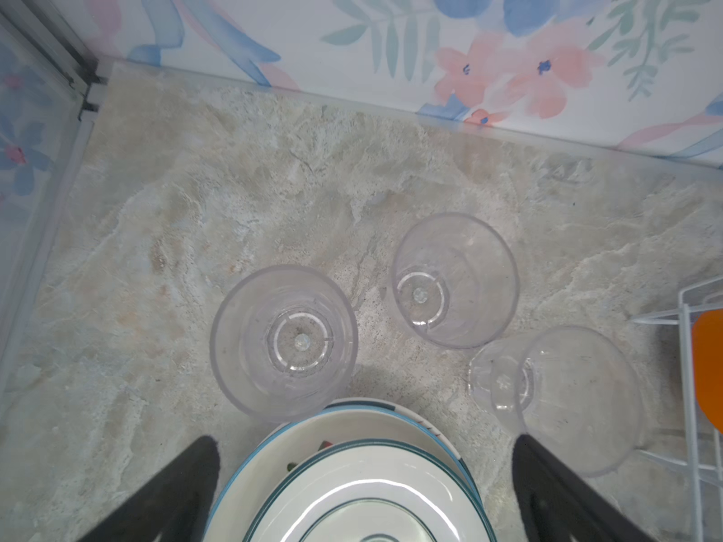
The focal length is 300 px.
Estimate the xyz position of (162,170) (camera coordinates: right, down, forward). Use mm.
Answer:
(-183, -86, 283)

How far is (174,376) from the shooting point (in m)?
0.25

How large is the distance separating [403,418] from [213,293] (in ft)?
0.61

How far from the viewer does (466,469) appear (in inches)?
8.92

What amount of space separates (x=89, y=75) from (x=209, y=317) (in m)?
0.27

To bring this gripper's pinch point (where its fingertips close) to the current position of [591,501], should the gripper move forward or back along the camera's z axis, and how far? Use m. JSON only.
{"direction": "back", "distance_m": 0.028}

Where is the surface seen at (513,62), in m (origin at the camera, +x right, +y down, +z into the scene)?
(0.137, -0.175, 0.276)

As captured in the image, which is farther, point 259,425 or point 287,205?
point 287,205

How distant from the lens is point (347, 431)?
214 millimetres

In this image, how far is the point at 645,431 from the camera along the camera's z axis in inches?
10.71

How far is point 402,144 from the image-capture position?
312 mm

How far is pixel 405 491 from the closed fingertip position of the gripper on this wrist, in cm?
15.6

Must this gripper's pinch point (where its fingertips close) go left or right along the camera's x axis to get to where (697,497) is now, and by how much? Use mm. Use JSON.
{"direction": "right", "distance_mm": 235}

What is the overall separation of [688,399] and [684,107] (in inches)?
10.26

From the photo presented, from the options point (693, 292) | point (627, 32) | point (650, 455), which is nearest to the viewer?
point (627, 32)

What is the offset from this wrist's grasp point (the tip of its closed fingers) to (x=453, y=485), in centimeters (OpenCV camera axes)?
(6.5, 9.0, 11.8)

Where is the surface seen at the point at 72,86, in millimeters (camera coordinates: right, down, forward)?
(-292, -174, 314)

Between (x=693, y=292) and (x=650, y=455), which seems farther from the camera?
(x=693, y=292)

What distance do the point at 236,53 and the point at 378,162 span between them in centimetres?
16.8

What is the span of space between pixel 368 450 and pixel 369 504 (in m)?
0.04

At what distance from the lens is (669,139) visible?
0.34m

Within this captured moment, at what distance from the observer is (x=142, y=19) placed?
27.9 centimetres

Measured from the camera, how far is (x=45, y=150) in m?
0.31

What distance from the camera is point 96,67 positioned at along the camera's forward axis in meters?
0.32

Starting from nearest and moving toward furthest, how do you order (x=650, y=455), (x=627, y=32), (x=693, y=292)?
(x=627, y=32) < (x=650, y=455) < (x=693, y=292)

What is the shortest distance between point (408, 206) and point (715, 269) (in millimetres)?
331

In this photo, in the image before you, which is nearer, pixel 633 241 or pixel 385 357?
pixel 385 357
